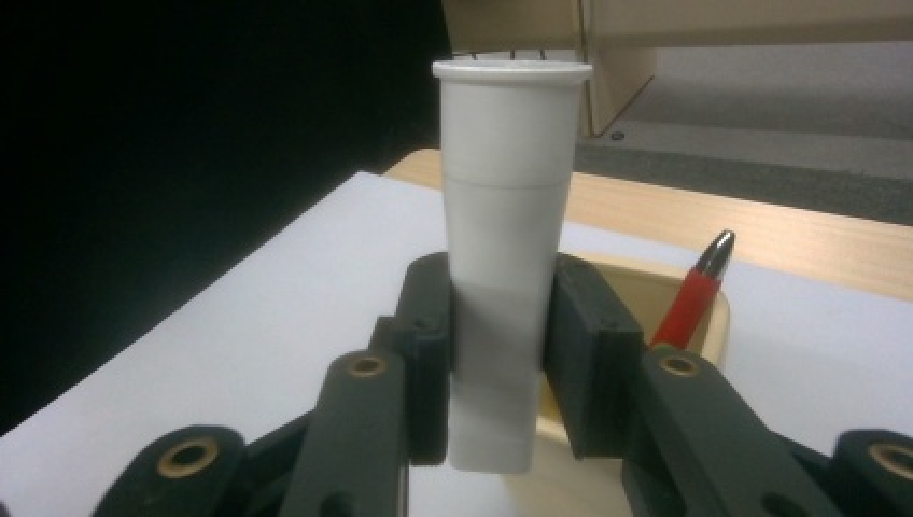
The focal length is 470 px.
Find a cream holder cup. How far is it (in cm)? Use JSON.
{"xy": [640, 285], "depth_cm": 19.3}
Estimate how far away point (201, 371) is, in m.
0.372
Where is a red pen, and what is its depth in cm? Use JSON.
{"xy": [692, 294], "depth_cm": 16.4}
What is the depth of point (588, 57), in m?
1.513
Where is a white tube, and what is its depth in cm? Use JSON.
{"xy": [507, 259], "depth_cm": 8.2}
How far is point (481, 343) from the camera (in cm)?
9.0
